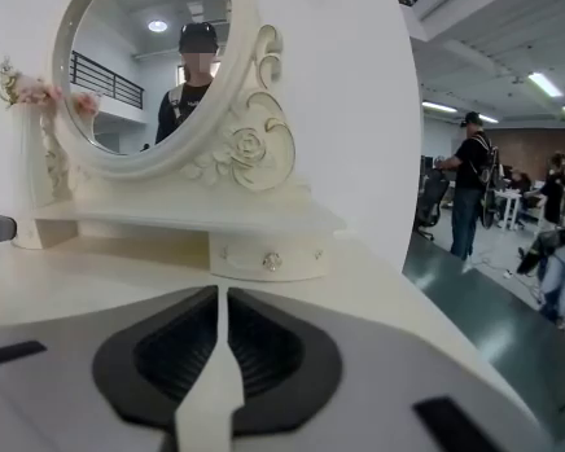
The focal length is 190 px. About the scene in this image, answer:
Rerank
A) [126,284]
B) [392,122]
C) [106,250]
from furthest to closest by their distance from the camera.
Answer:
[392,122]
[106,250]
[126,284]

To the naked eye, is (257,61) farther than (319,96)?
No

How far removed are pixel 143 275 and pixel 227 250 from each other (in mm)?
141

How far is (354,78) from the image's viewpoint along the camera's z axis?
0.320 m

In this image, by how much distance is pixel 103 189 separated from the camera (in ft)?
0.981

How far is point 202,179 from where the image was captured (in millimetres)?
329

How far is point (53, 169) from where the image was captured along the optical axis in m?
0.241

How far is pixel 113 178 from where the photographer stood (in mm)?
286

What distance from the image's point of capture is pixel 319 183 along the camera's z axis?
36.4cm

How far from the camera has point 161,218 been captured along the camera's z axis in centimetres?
23.0

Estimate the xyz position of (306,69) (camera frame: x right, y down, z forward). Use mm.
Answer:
(59, -272, 290)

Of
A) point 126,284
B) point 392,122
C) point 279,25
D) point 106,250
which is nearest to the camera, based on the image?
point 126,284

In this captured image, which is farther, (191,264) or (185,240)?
(185,240)

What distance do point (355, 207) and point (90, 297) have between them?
47.4cm

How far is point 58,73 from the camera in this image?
17.4cm

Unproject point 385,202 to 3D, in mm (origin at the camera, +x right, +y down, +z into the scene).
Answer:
(225, -45, 425)

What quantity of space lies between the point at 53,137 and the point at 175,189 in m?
0.346

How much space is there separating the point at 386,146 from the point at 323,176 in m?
0.161

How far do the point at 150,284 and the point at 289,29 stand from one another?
487 mm

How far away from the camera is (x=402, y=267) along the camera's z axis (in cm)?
50.3

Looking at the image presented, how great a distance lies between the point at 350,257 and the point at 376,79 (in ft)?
1.149

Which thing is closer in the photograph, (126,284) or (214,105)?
(126,284)

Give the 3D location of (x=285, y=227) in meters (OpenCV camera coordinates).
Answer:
(0.004, 0.002, 0.235)
